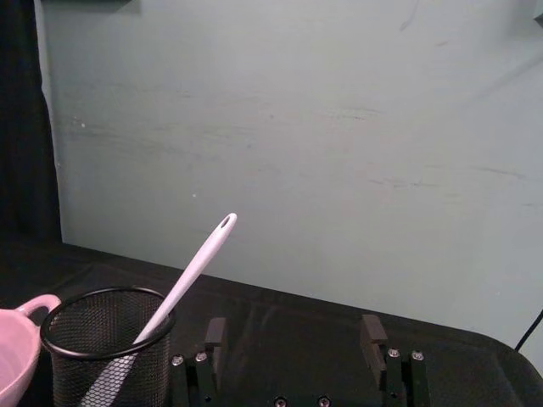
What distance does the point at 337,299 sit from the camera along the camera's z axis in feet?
2.71

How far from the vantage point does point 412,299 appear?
30.90 inches

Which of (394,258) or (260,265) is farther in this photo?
(260,265)

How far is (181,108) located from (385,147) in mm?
478

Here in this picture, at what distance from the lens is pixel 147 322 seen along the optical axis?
0.29 meters

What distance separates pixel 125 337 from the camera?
28.8 centimetres

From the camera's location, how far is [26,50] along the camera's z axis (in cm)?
80.7

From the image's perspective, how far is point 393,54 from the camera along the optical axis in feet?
2.20

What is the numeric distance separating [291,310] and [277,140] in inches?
16.76

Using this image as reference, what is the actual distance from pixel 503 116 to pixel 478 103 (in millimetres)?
54

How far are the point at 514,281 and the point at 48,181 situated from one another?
1.16 meters

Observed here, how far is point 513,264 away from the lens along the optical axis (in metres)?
0.71

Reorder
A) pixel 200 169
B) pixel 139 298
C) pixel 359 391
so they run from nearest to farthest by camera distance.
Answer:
pixel 139 298 → pixel 359 391 → pixel 200 169

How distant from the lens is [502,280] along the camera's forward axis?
728mm

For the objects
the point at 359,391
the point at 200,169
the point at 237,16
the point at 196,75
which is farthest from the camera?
the point at 200,169

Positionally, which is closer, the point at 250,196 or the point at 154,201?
the point at 250,196

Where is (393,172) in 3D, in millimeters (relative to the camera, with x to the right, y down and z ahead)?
(266, -69, 725)

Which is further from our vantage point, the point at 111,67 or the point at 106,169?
the point at 106,169

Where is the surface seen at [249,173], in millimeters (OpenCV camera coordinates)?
(-50, -74, 798)

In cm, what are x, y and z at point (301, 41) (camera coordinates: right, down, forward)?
(6.5, -34.4, 70.3)

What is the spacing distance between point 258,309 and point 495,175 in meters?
0.57

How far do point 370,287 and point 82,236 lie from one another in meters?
0.81

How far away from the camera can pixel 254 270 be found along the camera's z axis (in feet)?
2.81
